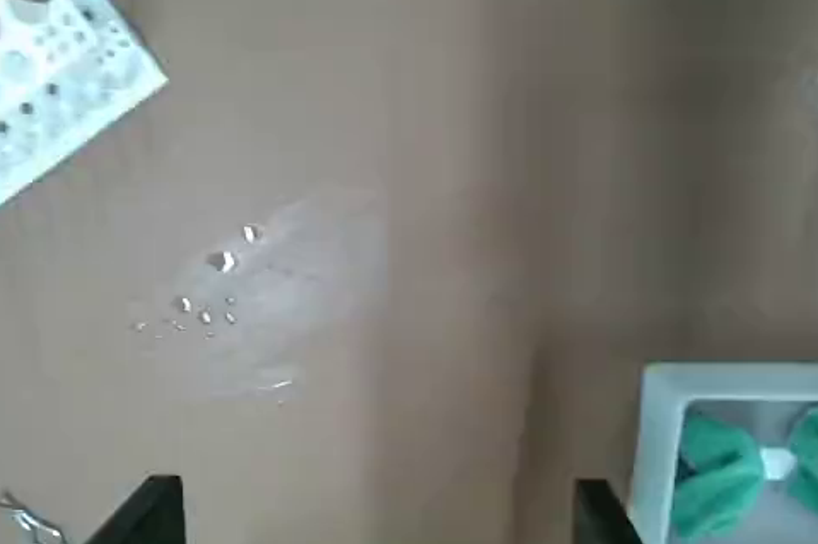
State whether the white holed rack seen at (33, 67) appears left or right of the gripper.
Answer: left
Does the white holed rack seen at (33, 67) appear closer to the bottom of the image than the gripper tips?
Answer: no
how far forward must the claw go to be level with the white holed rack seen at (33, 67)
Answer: about 321 mm
